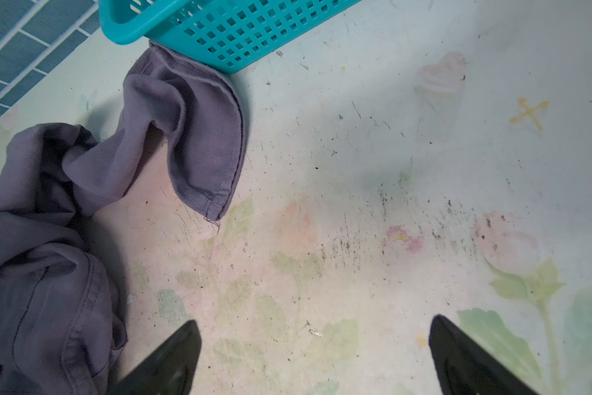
### To centre the small yellow drawn cross seen at [530, 111] by extending the frame, which side should I extend, left or right?
right

### Would the part of the fabric seen at [48, 326] survive a crop that discards the right half of the image?
yes

### Which side of the frame should the arm head for if it wants to avoid the fabric seen at [48, 326]: left or right?
right

